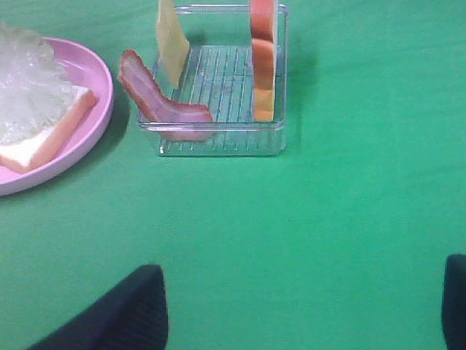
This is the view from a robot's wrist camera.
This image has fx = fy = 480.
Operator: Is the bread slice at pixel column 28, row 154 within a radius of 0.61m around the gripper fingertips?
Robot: Yes.
